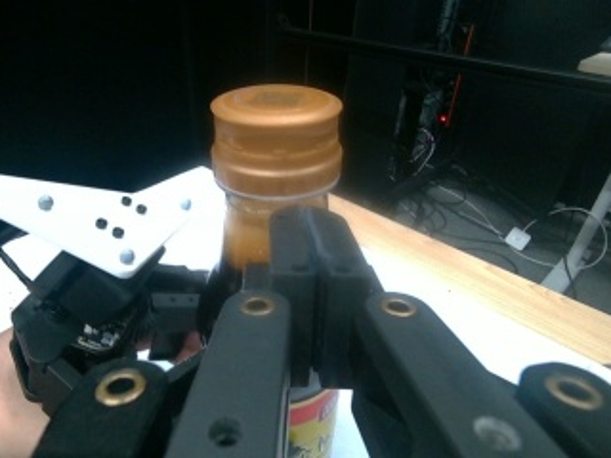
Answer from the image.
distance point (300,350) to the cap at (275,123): 6.3 centimetres
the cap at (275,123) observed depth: 11.4 centimetres
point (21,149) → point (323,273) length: 89.7 centimetres
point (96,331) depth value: 14.7 centimetres
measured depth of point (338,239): 9.2 centimetres
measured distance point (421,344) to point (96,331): 12.9 centimetres
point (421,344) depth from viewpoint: 6.2 centimetres
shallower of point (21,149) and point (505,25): point (21,149)
